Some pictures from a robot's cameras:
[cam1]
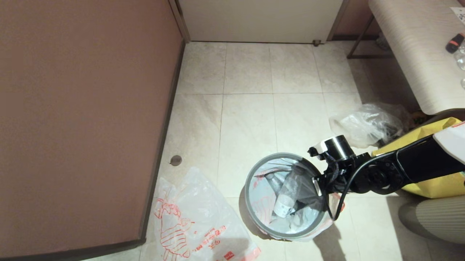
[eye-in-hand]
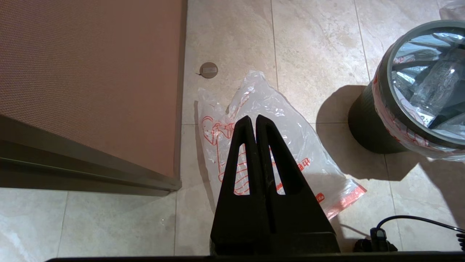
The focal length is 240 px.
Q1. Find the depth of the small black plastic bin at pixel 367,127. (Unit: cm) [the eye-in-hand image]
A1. 60.7

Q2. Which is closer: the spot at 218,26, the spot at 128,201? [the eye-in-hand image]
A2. spot at 128,201

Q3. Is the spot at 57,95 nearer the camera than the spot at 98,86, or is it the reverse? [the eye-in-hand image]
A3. spot at 57,95

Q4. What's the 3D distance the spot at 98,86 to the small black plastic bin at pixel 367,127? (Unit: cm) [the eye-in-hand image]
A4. 61.3

